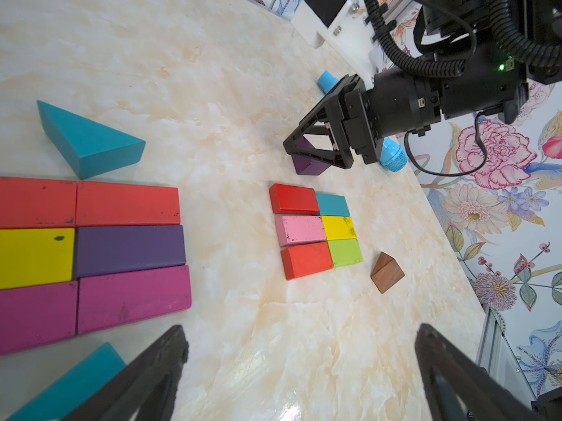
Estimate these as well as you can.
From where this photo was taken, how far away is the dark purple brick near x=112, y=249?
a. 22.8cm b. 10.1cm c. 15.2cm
c

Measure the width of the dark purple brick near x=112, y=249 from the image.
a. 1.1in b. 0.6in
a

